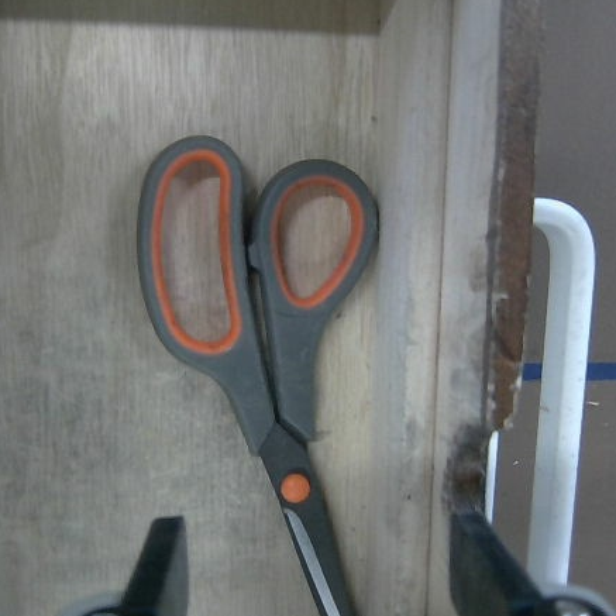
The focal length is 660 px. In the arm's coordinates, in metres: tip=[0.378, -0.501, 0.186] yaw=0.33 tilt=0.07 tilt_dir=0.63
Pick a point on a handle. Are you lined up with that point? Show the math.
Handle: at (229, 358)
Going straight down, the gripper lands at: (292, 469)
Gap right in the image ≈ -0.020 m
Gap up in the image ≈ 0.038 m
Image right, in the arm's axes = (cos(yaw), sin(yaw)) = (cos(0.33), sin(0.33)) = (0.946, 0.324)
Image up, in the arm's axes = (-sin(yaw), cos(yaw)) = (-0.324, 0.946)
Move = gap right * image right + gap up * image up = -0.020 * (0.946, 0.324) + 0.038 * (-0.324, 0.946) = (-0.031, 0.029) m
Goal = tip + move = (0.378, -0.501) + (-0.031, 0.029) = (0.347, -0.472) m
Length of the move = sqrt((-0.031)^2 + 0.029^2) = 0.042 m
Lined up (within 0.02 m)? 0.042 >= 0.02, so no
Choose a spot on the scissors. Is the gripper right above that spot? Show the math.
Scissors: at (269, 386)
Going straight down, the gripper lands at: (292, 469)
Gap right in the image ≈ -0.007 m
Gap up in the image ≈ 0.029 m
Image right, in the arm's axes = (cos(yaw), sin(yaw)) = (cos(0.33), sin(0.33)) = (0.946, 0.324)
Image up, in the arm's axes = (-sin(yaw), cos(yaw)) = (-0.324, 0.946)
Move = gap right * image right + gap up * image up = -0.007 * (0.946, 0.324) + 0.029 * (-0.324, 0.946) = (-0.016, 0.025) m
Goal = tip + move = (0.378, -0.501) + (-0.016, 0.025) = (0.362, -0.476) m
Length of the move = sqrt((-0.016)^2 + 0.025^2) = 0.030 m
Lined up (within 0.02 m)? 0.030 >= 0.02, so no
